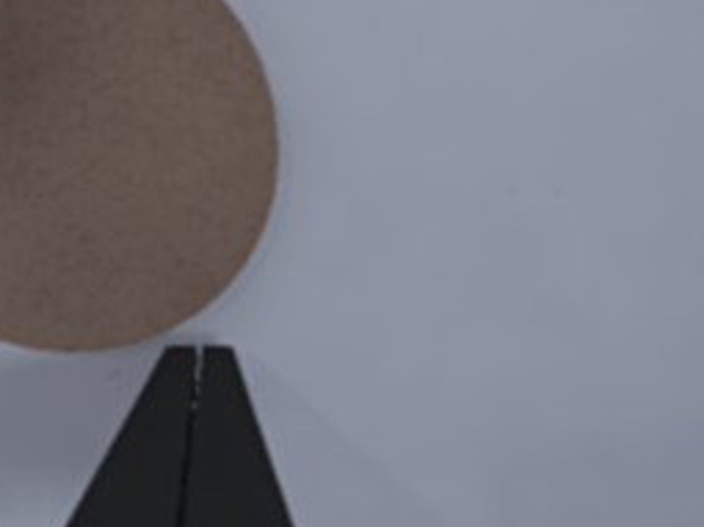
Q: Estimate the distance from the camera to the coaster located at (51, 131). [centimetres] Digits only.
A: 11.4
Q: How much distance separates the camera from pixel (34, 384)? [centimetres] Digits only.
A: 15.3
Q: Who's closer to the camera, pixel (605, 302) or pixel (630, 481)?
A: pixel (605, 302)
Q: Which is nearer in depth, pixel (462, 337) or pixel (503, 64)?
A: pixel (503, 64)
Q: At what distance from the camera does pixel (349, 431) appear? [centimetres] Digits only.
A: 17.6
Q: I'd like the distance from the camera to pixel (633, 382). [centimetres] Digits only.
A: 18.7
